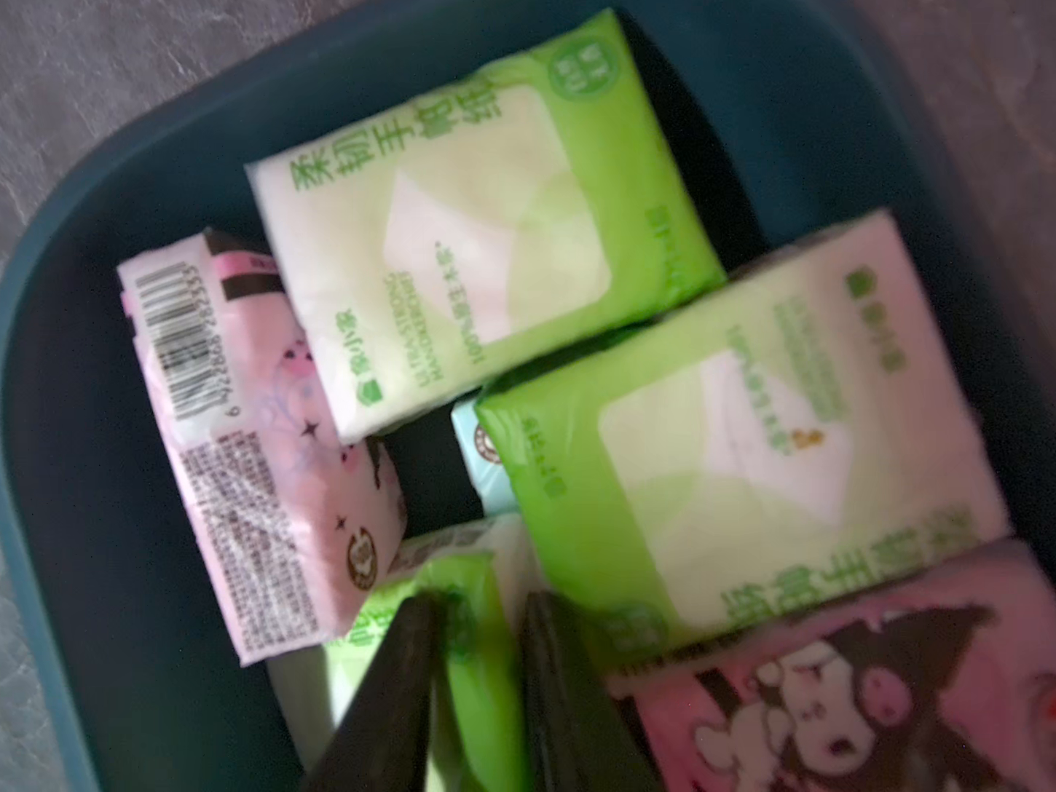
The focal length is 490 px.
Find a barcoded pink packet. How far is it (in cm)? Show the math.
Location: (250, 448)
Endpoints: (200, 234), (342, 635)
Apparent size = sqrt((342 - 200)^2 + (635 - 234)^2) = 425 px
Actual size: about 7.3 cm
Depth = focal length * actual size / apparent size = 490 * 7.3 / 425 = 8.4 cm
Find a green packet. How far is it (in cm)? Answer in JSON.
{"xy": [470, 683], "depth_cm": 7.9}
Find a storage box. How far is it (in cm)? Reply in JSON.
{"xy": [9, 448], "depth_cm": 8.3}
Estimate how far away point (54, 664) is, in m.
0.079
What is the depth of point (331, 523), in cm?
9.1
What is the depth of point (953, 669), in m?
0.077
